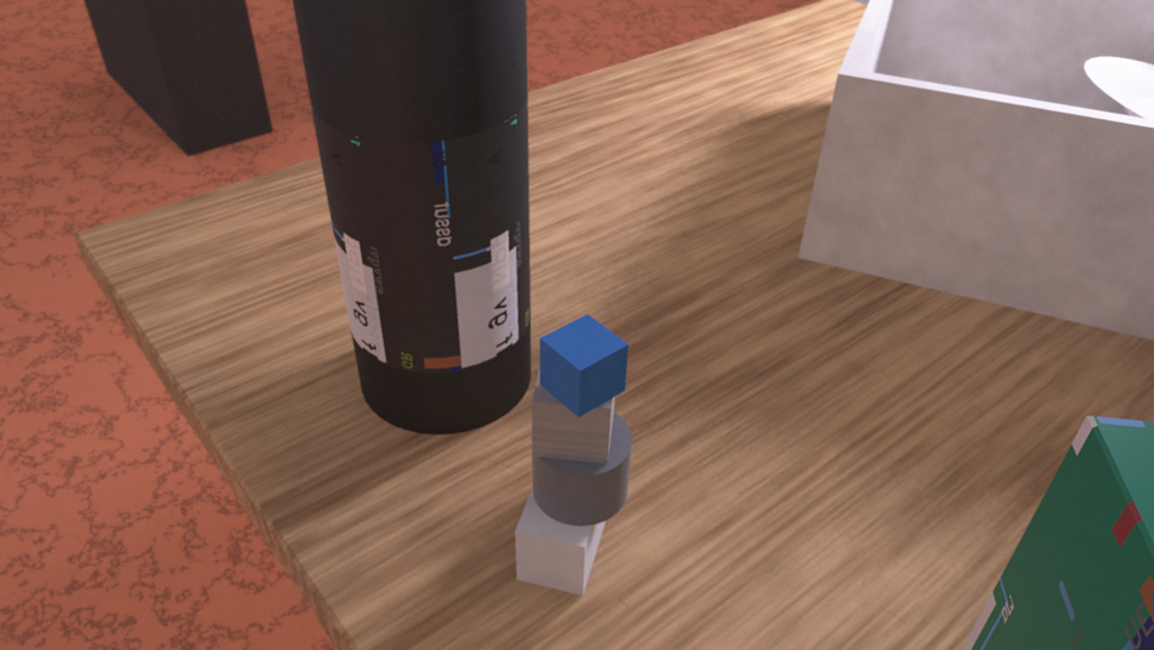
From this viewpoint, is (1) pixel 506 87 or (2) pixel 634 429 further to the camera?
(2) pixel 634 429

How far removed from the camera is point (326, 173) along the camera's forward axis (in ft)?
1.188

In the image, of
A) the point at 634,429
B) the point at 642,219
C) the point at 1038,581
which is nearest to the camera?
the point at 1038,581

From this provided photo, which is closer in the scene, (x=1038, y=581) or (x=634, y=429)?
(x=1038, y=581)

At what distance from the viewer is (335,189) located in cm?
36.0

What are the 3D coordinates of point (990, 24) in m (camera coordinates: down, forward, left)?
(-0.225, 0.663, -0.310)

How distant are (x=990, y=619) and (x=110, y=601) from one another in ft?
3.869

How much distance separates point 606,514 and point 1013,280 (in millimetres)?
304

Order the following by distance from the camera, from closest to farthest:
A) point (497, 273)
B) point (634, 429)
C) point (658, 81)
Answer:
point (497, 273) < point (634, 429) < point (658, 81)

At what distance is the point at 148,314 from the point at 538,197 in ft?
0.827

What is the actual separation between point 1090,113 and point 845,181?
0.411 ft

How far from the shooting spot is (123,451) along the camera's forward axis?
133.4cm

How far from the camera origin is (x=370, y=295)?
38.2 centimetres

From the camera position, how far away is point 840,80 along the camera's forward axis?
479 millimetres

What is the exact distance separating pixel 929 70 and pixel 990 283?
0.259m

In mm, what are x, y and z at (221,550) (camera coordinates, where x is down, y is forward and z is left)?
(305, 1199, 482)

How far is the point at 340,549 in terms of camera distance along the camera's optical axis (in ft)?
1.225

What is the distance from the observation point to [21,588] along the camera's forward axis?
1.146 m

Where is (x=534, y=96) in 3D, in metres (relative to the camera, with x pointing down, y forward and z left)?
(-0.187, 0.727, 0.035)

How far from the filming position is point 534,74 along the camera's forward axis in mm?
2458

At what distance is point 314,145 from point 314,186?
1598 millimetres

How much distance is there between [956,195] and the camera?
49.1 centimetres
